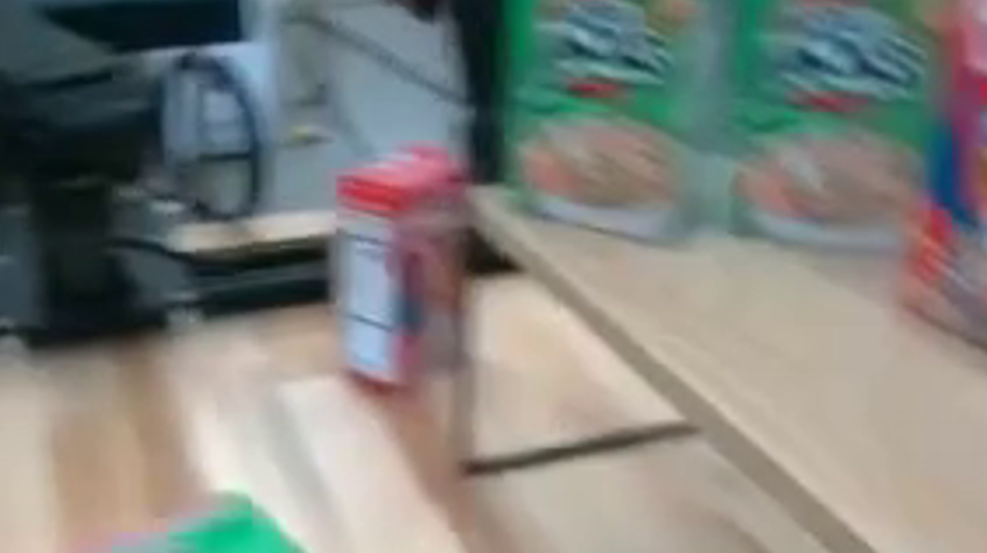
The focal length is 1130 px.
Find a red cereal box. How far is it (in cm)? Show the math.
Position in the image: (397, 246)
Edges: (399, 155), (399, 386)
Size in pixels = 386 - 155 = 231 px
Real size ≈ 12.7 cm
Distance = focal length * real size / size in pixels = 1130 * 12.7 / 231 = 62.1 cm
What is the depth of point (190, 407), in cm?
63.8
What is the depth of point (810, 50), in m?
0.41
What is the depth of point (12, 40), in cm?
65.8
